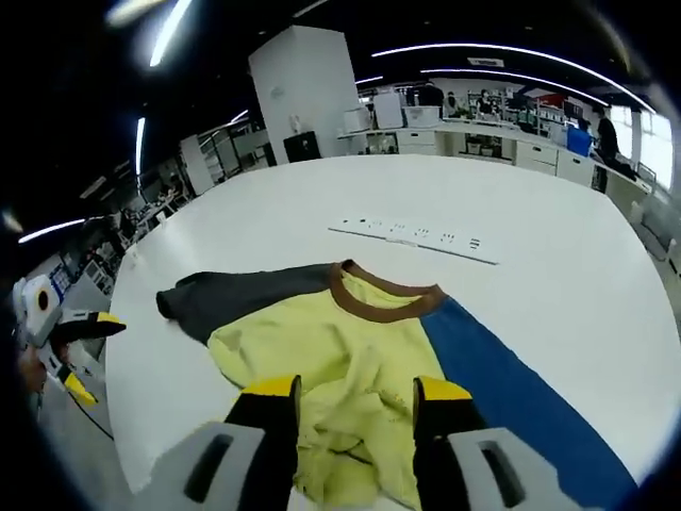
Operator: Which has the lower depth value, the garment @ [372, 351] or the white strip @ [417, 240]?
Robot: Should be the garment.
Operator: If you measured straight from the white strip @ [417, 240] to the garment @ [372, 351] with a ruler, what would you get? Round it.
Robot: Around 21 centimeters, point to point.
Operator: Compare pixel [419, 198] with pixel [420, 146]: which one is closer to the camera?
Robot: That would be pixel [419, 198].
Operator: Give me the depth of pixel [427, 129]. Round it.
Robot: Its depth is about 166 centimeters.
